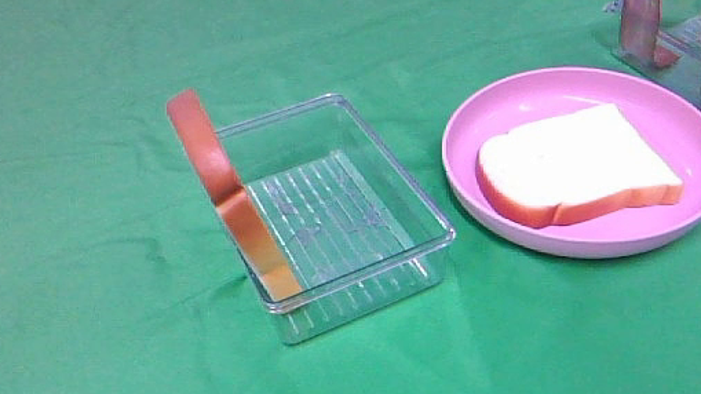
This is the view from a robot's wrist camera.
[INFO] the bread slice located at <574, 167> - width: 131 mm.
